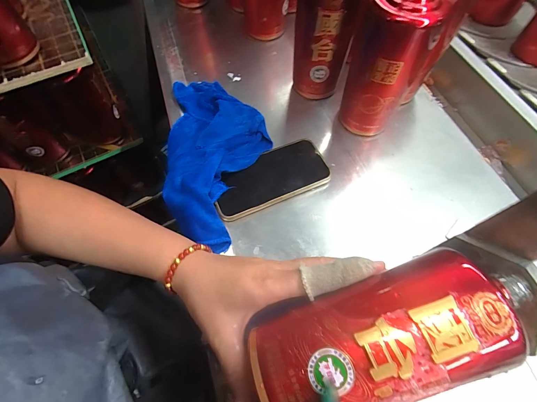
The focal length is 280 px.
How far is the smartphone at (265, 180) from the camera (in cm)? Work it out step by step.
Opposite edges: (215, 203), (323, 159)
Real size across the view ≈ 15.7 cm
Size in the image = √((323 - 215)² + (203 - 159)²) = 117 px
Distance = focal length · real size / size in the image = 280 · 15.7 / 117 = 37.6 cm
